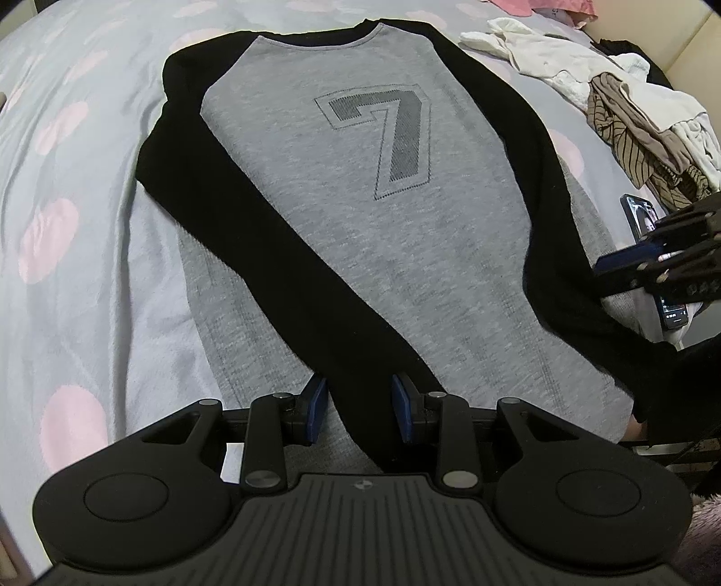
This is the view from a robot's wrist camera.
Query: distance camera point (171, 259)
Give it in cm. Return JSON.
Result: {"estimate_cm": 18.3}
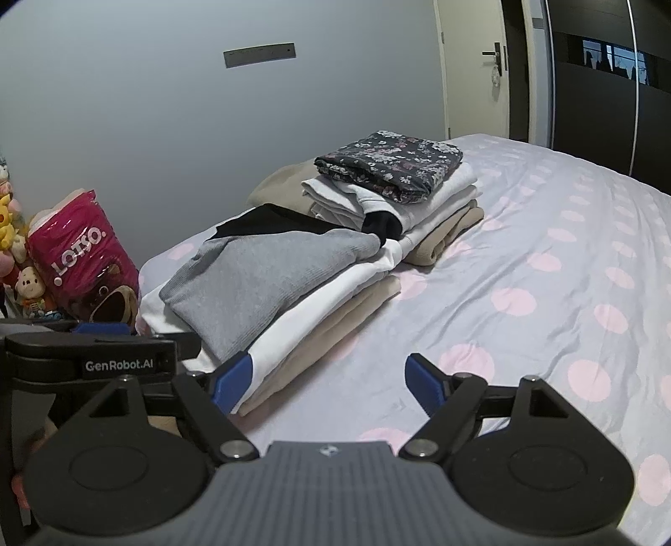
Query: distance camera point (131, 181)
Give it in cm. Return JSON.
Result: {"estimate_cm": 125.5}
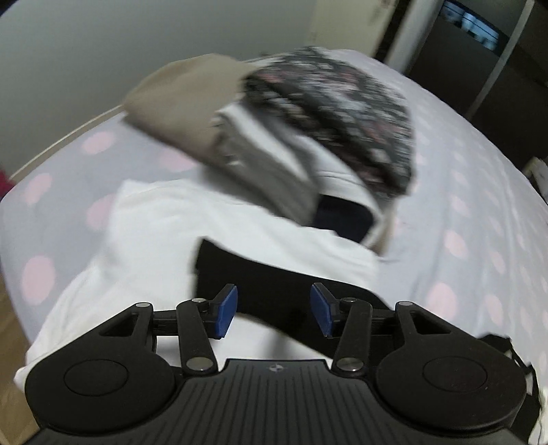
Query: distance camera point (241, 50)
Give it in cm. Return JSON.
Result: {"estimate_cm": 158.3}
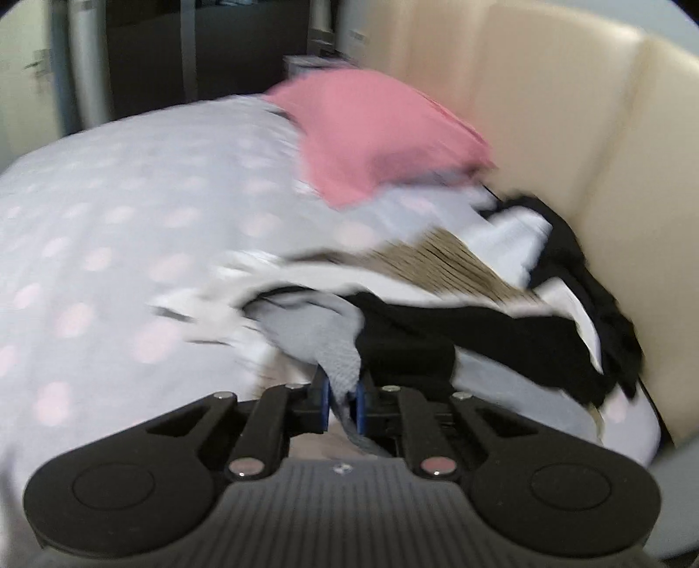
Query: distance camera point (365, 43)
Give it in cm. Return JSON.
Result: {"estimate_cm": 124.1}
